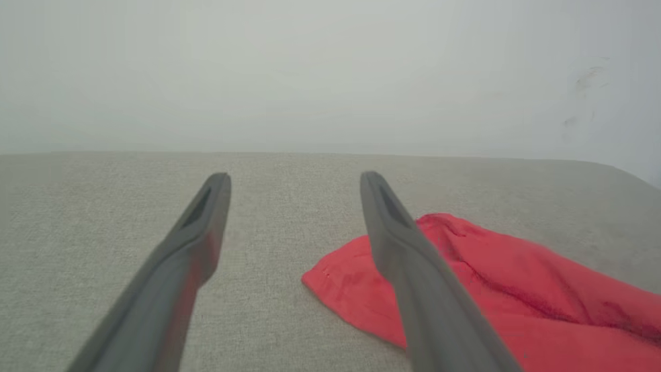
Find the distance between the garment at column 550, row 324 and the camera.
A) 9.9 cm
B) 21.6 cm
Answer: B) 21.6 cm
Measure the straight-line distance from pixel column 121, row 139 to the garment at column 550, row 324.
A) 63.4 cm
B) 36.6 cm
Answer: A) 63.4 cm
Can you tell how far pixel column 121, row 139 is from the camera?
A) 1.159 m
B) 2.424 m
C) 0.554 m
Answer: C) 0.554 m
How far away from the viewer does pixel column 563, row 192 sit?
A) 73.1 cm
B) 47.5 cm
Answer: B) 47.5 cm
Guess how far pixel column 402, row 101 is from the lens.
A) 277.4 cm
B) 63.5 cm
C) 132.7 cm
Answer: B) 63.5 cm
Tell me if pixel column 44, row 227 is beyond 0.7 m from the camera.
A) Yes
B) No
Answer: B) No
